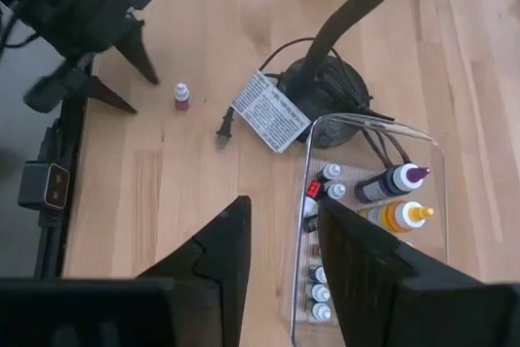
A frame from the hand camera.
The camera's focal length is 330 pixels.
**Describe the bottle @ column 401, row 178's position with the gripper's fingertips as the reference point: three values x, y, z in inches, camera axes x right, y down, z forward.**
(5.7, -0.1, 9.5)

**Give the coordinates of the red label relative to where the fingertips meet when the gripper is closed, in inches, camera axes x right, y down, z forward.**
(2.6, 0.6, 12.1)

